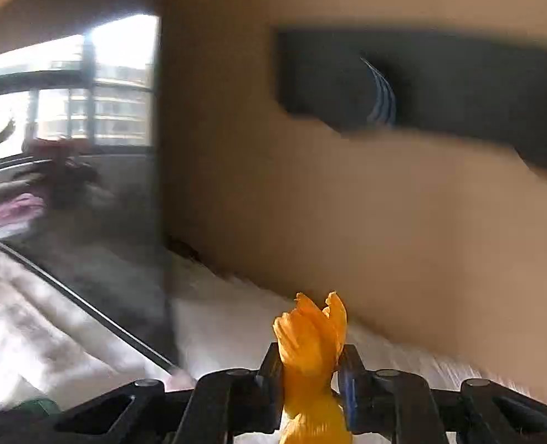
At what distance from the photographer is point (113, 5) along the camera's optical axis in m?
0.304

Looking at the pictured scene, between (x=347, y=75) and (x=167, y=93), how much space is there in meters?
0.243

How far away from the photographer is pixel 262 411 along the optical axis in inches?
3.63

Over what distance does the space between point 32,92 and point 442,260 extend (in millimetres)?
491

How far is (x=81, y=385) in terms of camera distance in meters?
0.428

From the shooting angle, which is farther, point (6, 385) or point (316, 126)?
point (6, 385)

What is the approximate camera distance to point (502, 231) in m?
0.295

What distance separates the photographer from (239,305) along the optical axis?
0.440 m

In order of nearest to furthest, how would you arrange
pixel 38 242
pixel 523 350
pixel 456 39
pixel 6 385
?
1. pixel 456 39
2. pixel 523 350
3. pixel 6 385
4. pixel 38 242

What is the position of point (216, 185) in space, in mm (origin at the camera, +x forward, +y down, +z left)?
(465, -41, 65)

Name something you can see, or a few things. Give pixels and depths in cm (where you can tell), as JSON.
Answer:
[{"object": "dark glossy screen", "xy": [83, 132], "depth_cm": 36.6}, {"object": "black rail", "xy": [499, 87], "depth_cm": 25.0}, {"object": "bunched orange cloth", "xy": [313, 325]}, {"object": "white fluffy cover", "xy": [0, 325], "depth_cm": 52.2}]

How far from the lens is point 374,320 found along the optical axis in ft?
1.309

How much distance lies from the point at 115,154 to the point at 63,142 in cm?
11.2

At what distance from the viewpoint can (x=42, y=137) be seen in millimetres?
434

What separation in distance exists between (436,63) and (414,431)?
27.8 cm

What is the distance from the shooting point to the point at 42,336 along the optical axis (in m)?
0.498

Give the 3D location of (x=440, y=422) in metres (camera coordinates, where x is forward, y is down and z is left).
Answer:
(0.067, 0.038, -0.031)

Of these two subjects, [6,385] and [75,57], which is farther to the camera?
[6,385]
